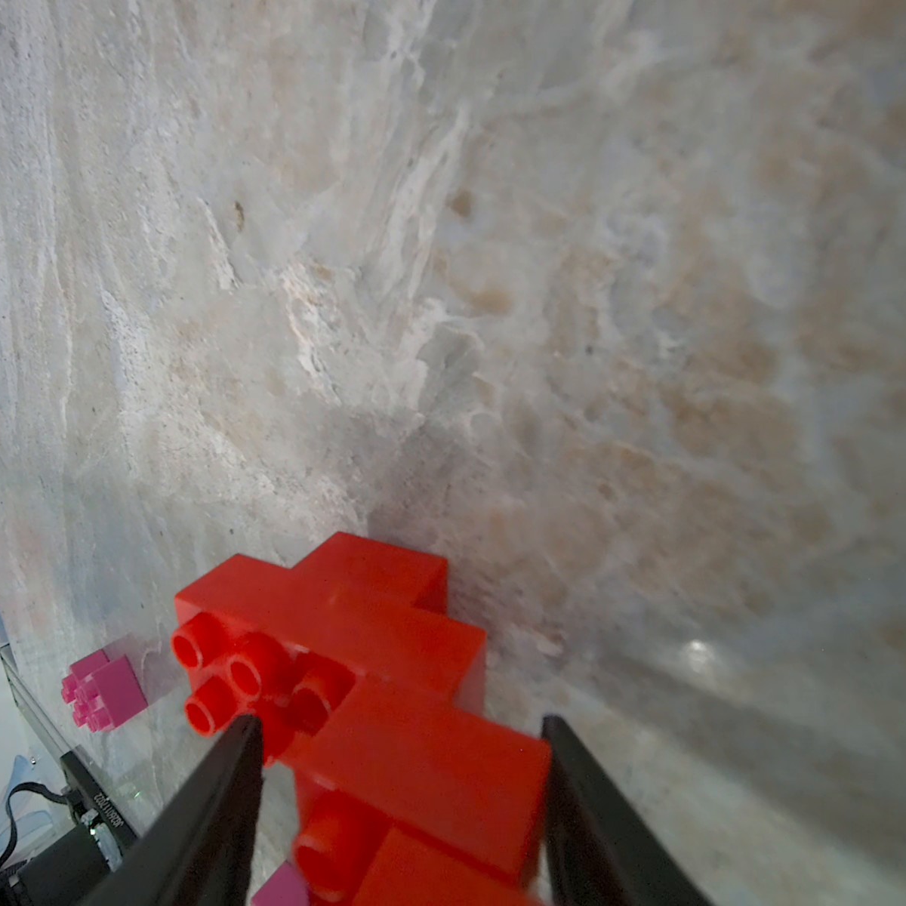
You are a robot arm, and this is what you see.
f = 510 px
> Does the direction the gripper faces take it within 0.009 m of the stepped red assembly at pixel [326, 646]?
No
